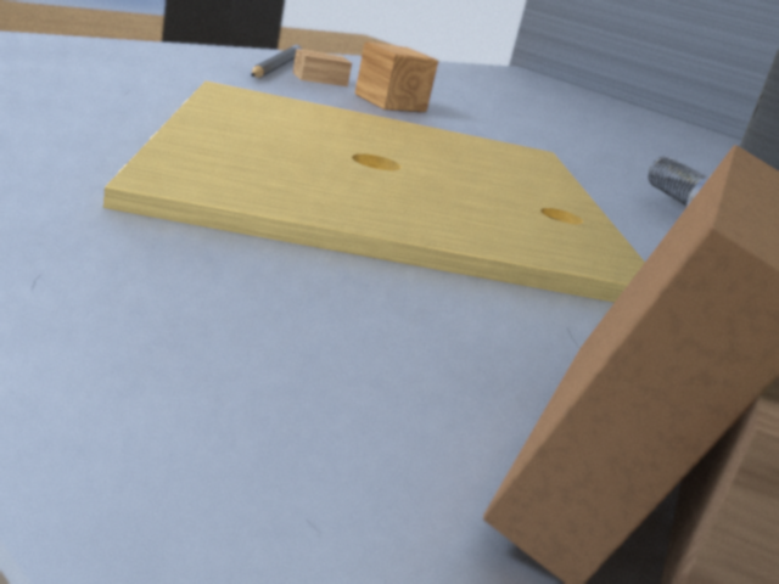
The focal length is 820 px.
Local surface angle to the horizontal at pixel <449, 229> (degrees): 0
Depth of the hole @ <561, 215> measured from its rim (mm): 5
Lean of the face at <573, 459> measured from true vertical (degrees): 0
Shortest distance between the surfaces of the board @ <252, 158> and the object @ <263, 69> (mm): 63
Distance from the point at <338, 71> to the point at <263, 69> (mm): 62
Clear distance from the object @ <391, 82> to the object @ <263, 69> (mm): 60
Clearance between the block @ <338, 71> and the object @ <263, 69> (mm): 9
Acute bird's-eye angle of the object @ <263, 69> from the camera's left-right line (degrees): 84
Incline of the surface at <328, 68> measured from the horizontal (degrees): 90
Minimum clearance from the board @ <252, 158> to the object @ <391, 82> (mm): 61
